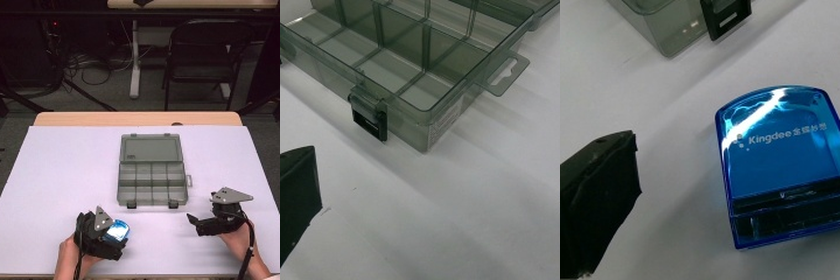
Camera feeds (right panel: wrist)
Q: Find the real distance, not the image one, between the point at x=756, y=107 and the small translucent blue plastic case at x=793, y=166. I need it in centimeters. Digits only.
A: 2.9
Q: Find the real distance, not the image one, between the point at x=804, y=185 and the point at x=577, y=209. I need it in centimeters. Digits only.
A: 6.8
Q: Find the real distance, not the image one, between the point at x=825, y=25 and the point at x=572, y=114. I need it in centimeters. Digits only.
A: 14.0
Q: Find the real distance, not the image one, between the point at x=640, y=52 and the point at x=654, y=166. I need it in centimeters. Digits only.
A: 6.7
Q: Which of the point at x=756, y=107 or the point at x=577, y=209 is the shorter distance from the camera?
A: point at x=577, y=209
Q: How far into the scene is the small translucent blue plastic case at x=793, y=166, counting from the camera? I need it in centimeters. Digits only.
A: 9.2
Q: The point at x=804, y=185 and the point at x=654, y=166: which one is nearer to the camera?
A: point at x=804, y=185
